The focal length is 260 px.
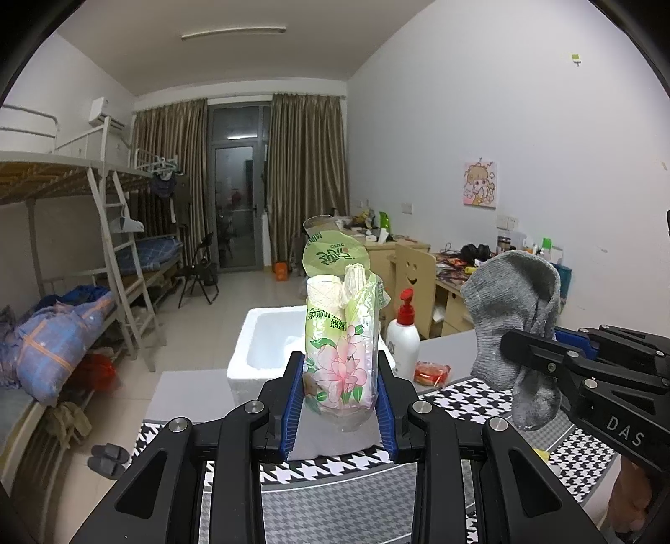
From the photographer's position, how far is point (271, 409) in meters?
0.079

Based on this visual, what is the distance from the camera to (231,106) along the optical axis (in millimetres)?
2836

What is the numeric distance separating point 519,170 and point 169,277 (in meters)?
3.569

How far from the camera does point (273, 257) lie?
3.634 meters

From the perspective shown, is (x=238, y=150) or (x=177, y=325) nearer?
(x=177, y=325)

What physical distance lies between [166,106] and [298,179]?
244.6 centimetres

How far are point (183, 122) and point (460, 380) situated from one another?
4105 millimetres

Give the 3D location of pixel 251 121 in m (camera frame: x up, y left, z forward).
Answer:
(2.512, 1.268, 3.052)

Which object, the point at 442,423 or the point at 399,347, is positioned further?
the point at 399,347

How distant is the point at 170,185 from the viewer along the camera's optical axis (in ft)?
7.083

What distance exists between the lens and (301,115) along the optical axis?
307.5cm

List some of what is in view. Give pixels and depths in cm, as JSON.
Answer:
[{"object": "tissue pack", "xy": [341, 335], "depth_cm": 11.0}]

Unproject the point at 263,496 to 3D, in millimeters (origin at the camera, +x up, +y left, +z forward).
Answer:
(-252, 90, 231)

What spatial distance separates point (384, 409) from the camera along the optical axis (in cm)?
8.3

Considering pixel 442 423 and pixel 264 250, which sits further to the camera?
pixel 264 250

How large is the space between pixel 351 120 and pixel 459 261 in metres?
2.991

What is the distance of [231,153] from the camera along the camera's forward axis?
315.6 centimetres

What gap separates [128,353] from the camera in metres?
1.561
